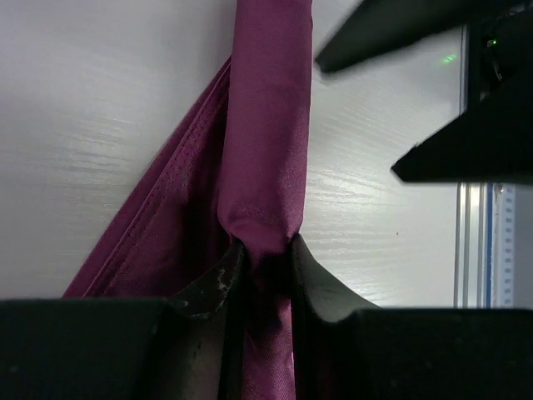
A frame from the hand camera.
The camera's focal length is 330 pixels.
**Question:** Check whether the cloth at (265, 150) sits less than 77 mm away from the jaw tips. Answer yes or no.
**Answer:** yes

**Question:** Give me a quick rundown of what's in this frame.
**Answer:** A maroon piece of fabric is pinched between two dark gripper fingers at the bottom of the view, over a pale, faintly grained surface. Two more dark pointed shapes, out of focus, reach in from the upper right. A metallic-looking strip runs along the right edge, with a small green light near the top.

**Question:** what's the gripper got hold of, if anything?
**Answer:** It's pinching a maroon cloth between its fingers.

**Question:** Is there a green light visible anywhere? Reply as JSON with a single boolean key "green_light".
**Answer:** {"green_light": true}

